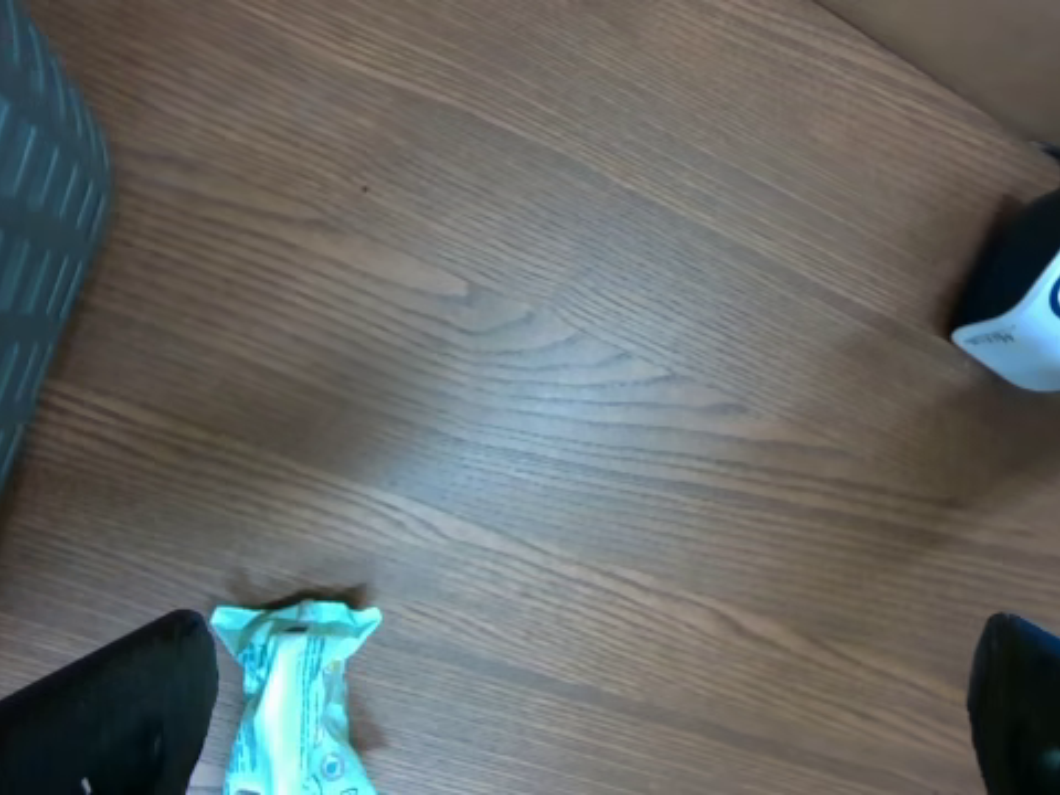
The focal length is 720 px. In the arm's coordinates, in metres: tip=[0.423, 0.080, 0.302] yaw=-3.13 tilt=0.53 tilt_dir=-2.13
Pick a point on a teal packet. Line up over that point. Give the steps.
Teal packet: pixel (292, 643)
Where the gripper would land: (408, 450)
Offset right in the image ≈ -0.057 m
Offset up in the image ≈ -0.087 m
Image right, in the arm's axes = (cos(yaw), sin(yaw)) = (cos(-3.13), sin(-3.13)) = (-1.000, -0.012)
Image up, in the arm's axes = (-sin(yaw), cos(yaw)) = (0.012, -1.000)
Move = offset right × image right + offset up × image up = -0.057 × (-1.000, -0.012) + (-0.087) × (0.012, -1.000) = (0.056, 0.088) m
Target = tip + move = (0.423, 0.080) + (0.056, 0.088) = (0.479, 0.168) m
Length of the move = √(0.056² + 0.088²) = 0.104 m
Already lined up (within 0.02 m)? 0.104 ≥ 0.02, so no
